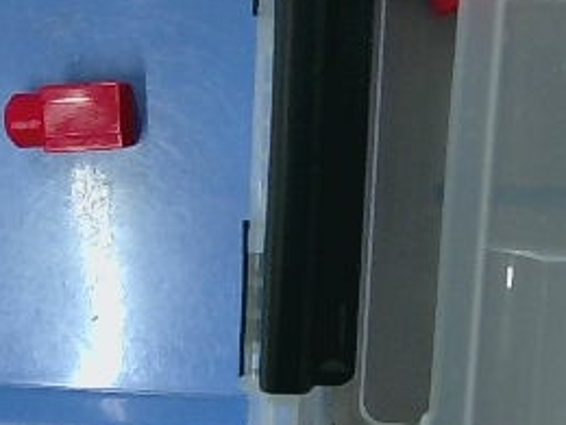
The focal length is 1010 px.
The camera sees the red block at pixel x=72, y=116 at a depth of 47 cm.
For the red block at pixel x=72, y=116, the width is 3 cm.
End to end, the red block at pixel x=72, y=116 spans about 6 cm.
